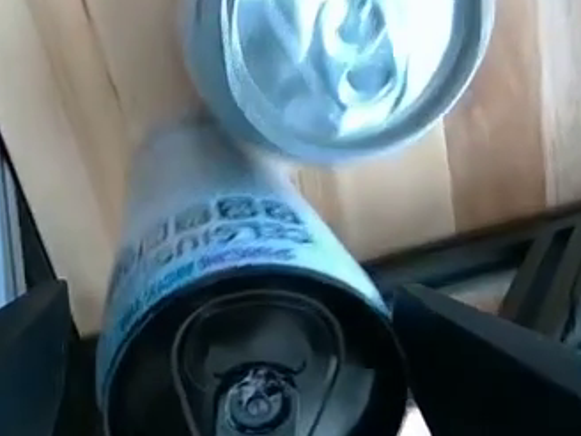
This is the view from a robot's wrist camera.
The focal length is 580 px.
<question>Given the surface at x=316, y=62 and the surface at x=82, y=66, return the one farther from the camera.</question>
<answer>the surface at x=82, y=66</answer>
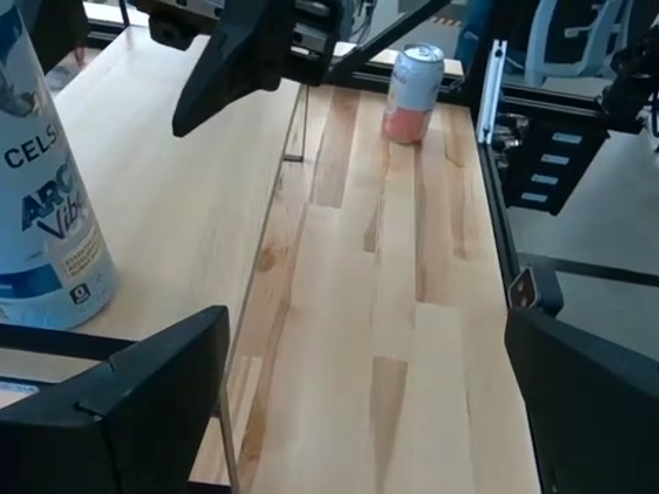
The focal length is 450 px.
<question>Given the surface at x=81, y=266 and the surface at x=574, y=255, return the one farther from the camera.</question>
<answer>the surface at x=574, y=255</answer>
